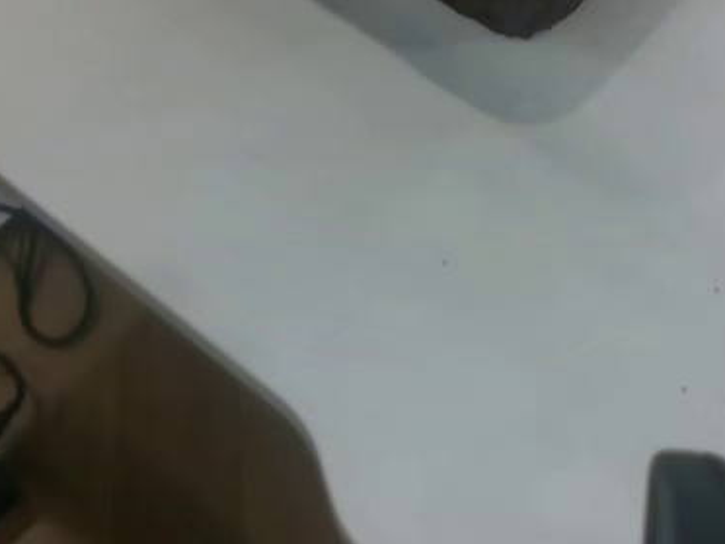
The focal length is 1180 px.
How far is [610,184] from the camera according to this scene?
1.593 ft

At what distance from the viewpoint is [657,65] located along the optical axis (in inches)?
20.19

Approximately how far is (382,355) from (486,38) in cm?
15.7

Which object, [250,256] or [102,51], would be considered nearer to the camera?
[250,256]

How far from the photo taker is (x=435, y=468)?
1.414 ft

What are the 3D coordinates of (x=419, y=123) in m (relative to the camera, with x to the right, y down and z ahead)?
(0.024, -0.062, 0.495)

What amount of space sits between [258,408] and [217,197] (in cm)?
8.8

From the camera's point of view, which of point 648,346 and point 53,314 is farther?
point 53,314

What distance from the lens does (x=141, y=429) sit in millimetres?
1287

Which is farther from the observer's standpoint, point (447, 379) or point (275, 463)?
point (275, 463)

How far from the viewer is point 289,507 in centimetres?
125.0

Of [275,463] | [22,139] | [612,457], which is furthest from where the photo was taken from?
[275,463]

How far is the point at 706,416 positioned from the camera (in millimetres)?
443

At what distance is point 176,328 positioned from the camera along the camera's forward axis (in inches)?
17.93

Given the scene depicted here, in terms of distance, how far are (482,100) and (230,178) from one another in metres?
0.112

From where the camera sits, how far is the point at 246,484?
126.0 cm

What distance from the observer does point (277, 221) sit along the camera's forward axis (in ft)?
1.551

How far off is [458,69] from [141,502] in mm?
858

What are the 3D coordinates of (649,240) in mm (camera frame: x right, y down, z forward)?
(116, -13, 475)

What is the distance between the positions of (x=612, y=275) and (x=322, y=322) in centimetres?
11.7

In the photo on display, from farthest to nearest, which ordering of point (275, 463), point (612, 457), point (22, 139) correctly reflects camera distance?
point (275, 463)
point (22, 139)
point (612, 457)

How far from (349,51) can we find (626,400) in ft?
0.621

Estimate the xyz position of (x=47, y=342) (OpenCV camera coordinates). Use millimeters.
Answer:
(-348, 77, 1332)
